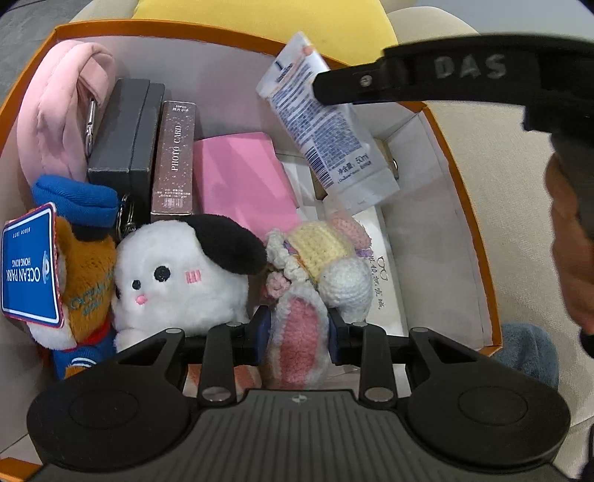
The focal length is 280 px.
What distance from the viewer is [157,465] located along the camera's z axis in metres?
0.036

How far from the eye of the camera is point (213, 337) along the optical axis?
91 mm

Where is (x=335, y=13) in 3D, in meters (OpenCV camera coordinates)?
(0.033, -0.225, 0.191)

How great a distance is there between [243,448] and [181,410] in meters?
0.019

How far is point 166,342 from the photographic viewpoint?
0.270ft

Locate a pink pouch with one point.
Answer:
[62, 107]

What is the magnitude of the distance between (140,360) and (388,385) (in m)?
0.077

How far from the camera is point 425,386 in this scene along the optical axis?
60mm

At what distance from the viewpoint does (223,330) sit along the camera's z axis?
9.7 cm

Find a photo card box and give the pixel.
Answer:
[175, 159]

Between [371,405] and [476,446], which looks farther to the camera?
[371,405]

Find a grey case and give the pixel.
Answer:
[126,133]

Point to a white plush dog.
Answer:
[185, 274]

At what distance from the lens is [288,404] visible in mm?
59

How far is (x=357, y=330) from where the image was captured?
10.5 cm

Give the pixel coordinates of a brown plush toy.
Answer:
(85, 274)

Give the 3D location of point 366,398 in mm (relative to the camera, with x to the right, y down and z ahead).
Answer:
(17, 37, 61)

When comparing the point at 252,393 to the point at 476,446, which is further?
the point at 252,393

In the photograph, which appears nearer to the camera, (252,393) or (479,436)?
(479,436)

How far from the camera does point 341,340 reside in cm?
10.4

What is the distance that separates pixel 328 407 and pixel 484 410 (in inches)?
1.53

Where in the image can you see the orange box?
(476, 238)
